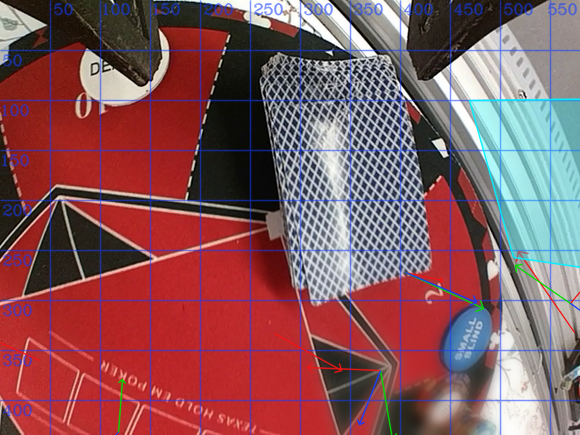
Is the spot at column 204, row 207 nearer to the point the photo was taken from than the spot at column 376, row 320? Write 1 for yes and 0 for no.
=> 1
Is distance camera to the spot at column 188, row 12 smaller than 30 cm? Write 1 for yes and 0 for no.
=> 1
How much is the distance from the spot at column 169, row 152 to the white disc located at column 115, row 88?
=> 4.4 cm
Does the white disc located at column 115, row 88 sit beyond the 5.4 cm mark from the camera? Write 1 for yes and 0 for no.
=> 1
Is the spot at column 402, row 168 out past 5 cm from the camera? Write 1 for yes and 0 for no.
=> 1
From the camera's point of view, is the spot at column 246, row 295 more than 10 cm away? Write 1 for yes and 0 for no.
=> 1
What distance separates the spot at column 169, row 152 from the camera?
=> 13.3 cm
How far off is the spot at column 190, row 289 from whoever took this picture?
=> 13.8 cm
